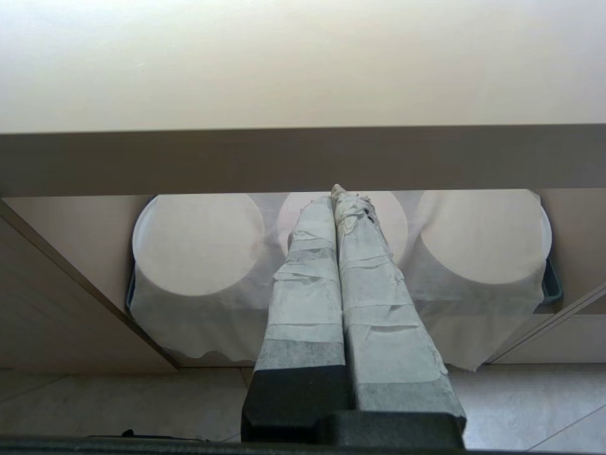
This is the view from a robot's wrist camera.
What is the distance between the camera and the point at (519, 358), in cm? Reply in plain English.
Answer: Relative to the camera, the point at (519, 358) sits at a depth of 101.9 centimeters.
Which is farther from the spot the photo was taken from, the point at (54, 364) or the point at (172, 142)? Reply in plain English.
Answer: Of the point at (54, 364) and the point at (172, 142), the one with the larger depth is the point at (54, 364).
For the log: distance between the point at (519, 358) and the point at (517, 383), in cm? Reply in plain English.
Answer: Measured point to point, the point at (519, 358) and the point at (517, 383) are 10.4 centimeters apart.
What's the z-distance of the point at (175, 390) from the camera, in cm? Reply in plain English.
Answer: The camera sees the point at (175, 390) at a depth of 107.1 centimeters.
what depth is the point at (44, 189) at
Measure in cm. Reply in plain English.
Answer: Measured from the camera, the point at (44, 189) is 41.0 centimeters away.
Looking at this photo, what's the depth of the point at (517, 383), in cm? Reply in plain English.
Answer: The scene depth at the point at (517, 383) is 107.4 centimeters.
